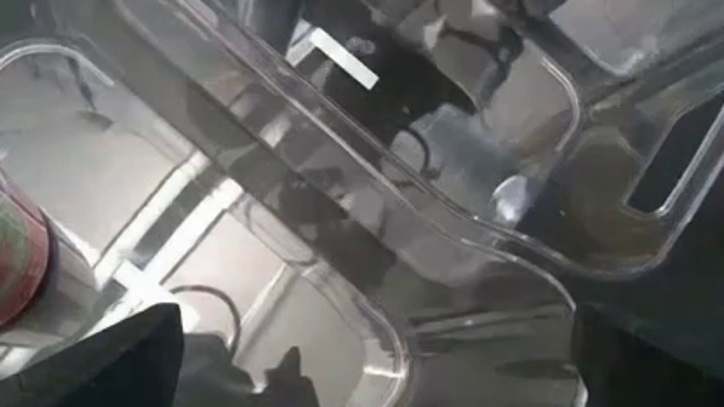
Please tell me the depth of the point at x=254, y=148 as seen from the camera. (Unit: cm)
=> 25.7 cm
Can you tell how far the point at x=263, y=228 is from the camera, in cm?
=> 24.9 cm
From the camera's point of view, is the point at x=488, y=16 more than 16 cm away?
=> yes
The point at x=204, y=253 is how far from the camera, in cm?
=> 23.9 cm
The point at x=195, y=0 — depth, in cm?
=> 17.8 cm
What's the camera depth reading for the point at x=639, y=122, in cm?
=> 28.0 cm
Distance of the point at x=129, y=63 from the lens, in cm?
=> 24.9 cm
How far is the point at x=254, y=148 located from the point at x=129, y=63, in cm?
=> 6.7 cm
